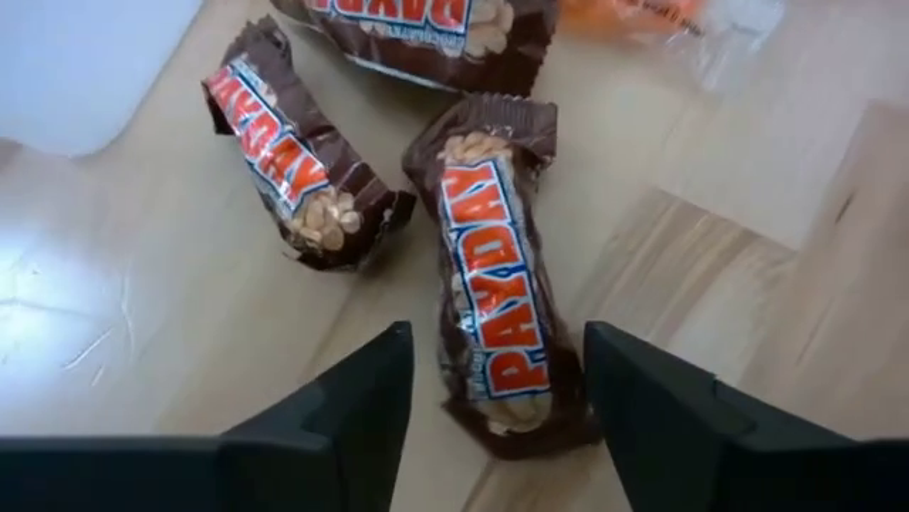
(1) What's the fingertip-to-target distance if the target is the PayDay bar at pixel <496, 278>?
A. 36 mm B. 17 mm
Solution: B. 17 mm
